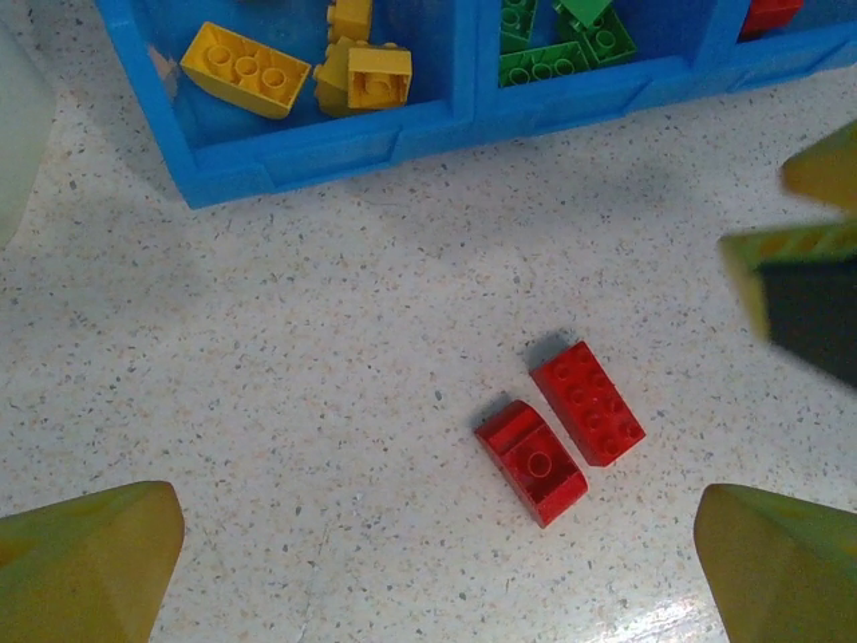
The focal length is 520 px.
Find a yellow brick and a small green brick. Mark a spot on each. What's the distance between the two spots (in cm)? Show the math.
Yellow brick: pixel (248, 74), depth ≈ 29.8 cm
Small green brick: pixel (555, 60), depth ≈ 33.4 cm
Difference in the image plane ≈ 18.7 cm
Depth difference = 33.4 - 29.8 = 3.6 cm
Straight-line distance = √(difference in the image plane² + depth difference²) = √(18.7² + 3.6²) = 19.0 cm
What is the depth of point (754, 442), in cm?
31.9
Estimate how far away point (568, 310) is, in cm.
31.8
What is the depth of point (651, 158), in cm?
35.3
